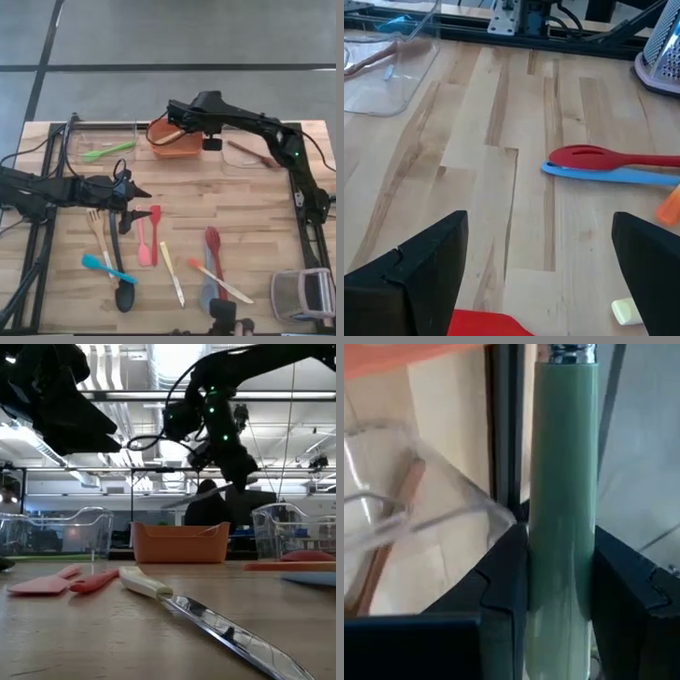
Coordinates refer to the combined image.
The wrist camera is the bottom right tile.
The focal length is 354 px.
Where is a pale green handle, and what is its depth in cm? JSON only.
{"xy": [561, 496], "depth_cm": 8.4}
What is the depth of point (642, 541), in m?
3.143
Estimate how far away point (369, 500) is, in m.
0.245
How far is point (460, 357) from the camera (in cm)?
22.5
